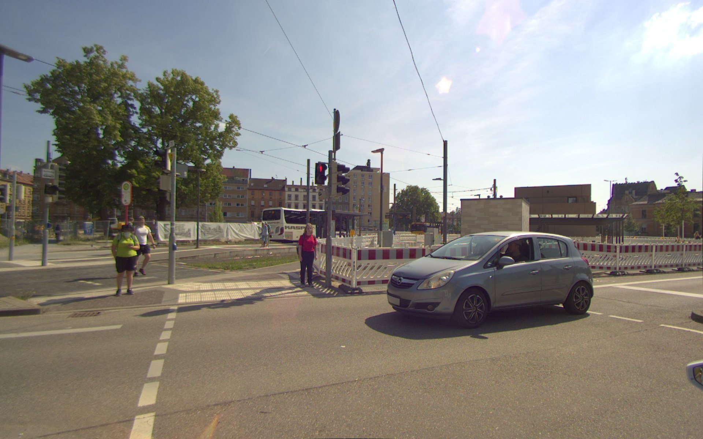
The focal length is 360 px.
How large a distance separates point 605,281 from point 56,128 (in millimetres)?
49366

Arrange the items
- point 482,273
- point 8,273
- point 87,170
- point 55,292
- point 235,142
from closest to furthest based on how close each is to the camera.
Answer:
1. point 482,273
2. point 55,292
3. point 8,273
4. point 87,170
5. point 235,142

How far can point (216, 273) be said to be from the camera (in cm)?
1128

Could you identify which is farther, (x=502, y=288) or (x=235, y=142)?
(x=235, y=142)

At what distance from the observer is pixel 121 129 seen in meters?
38.7

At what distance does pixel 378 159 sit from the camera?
50.2 ft

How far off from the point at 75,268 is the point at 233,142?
42019 mm

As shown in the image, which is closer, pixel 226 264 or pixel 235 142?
pixel 226 264

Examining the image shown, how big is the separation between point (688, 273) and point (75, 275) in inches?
777

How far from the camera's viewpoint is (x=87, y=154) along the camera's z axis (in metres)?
37.6

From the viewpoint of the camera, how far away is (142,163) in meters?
44.8

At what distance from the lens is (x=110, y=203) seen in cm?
4689

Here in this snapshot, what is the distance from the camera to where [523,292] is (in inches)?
233

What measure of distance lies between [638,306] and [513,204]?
9855 millimetres

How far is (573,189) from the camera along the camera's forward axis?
156 ft

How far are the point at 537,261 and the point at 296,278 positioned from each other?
20.7ft

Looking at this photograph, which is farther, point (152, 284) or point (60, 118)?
point (60, 118)

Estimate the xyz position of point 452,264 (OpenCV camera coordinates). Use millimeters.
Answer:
(1563, 650, 5726)

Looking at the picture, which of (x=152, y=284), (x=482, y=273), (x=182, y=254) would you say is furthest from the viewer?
(x=182, y=254)

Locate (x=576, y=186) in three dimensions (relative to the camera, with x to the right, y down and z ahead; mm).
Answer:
(29214, -4466, 47315)

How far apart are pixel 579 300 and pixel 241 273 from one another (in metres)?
8.72

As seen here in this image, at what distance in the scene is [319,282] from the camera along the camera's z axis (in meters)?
9.73

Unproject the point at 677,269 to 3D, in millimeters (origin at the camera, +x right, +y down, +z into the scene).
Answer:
(12327, 1727, 13722)
